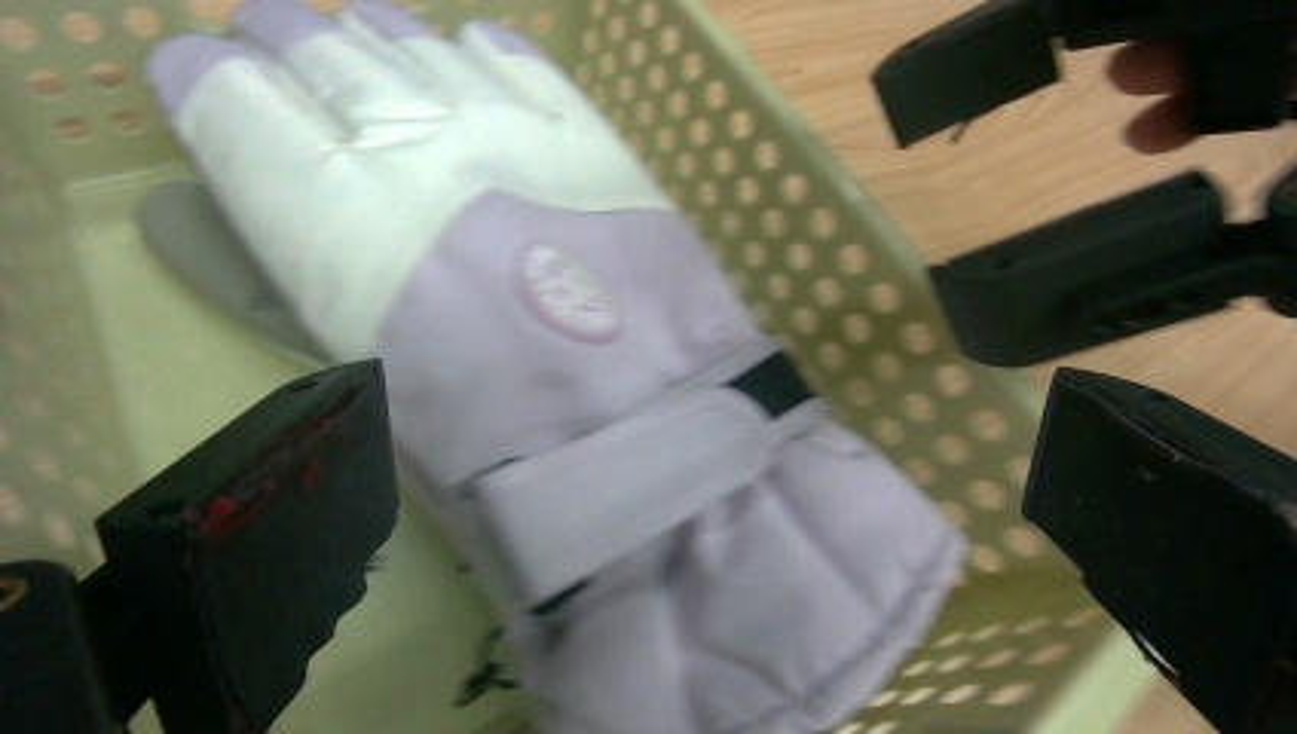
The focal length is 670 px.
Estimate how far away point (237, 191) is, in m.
0.16
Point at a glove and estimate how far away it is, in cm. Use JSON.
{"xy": [714, 558], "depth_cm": 14.7}
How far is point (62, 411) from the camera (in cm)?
15.5
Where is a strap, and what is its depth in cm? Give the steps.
Position in the image: (582, 500)
Edges: (629, 417), (681, 521)
Size in the image = √((681 - 629)² + (521 - 417)²) = 116 px
Actual size ≈ 2.5 cm
Depth = focal length · actual size / size in the image = 670 · 2.5 / 116 = 14.4 cm
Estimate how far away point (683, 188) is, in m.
0.25
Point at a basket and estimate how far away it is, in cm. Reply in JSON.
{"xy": [133, 368], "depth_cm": 19.6}
